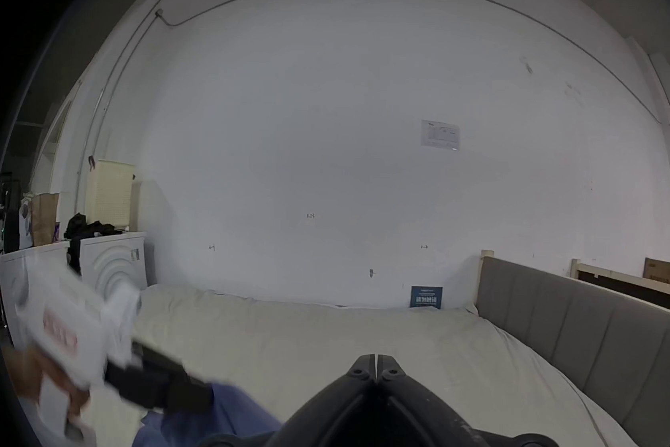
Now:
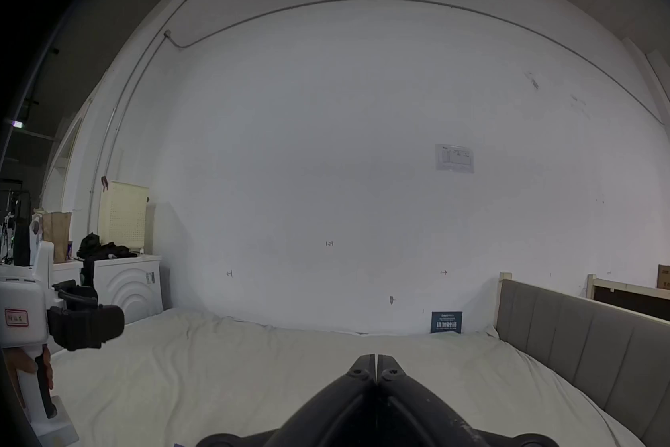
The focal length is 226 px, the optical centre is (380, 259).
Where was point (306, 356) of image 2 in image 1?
[283, 326]
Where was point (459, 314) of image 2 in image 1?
[439, 289]
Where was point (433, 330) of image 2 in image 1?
[412, 305]
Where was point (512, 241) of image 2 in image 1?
[495, 219]
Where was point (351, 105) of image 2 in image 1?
[337, 79]
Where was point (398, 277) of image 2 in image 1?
[379, 250]
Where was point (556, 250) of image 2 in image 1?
[541, 232]
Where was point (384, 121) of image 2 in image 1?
[370, 95]
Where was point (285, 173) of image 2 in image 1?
[268, 146]
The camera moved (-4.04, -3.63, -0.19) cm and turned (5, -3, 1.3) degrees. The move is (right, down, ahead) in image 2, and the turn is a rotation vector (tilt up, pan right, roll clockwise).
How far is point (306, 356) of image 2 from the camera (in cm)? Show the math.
Same point in image 1: (283, 326)
Lens distortion: too large to triangulate
Depth by eye ≈ 81.0 cm
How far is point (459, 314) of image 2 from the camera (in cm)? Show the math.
Same point in image 1: (439, 289)
Lens distortion: small
Without the rotation = (439, 289) rotated by (-5, 3, -1.3) degrees = (454, 308)
Shift in y = 308 − 314 = -6 px, too small to triangulate
Depth by eye ≈ 117.2 cm
